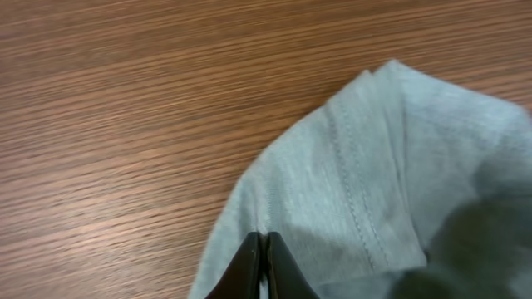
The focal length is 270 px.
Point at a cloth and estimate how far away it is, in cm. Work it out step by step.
Pixel: (412, 146)
Endpoints: (299, 121), (403, 269)
Size in pixels = sqrt((403 - 299)^2 + (269 - 121)^2) = 181 px
True size ≈ 7.6 cm
Depth = focal length * true size / size in pixels = 270 * 7.6 / 181 = 11.3 cm
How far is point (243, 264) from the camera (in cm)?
7.0
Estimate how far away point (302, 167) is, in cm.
11.8
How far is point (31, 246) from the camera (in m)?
0.112
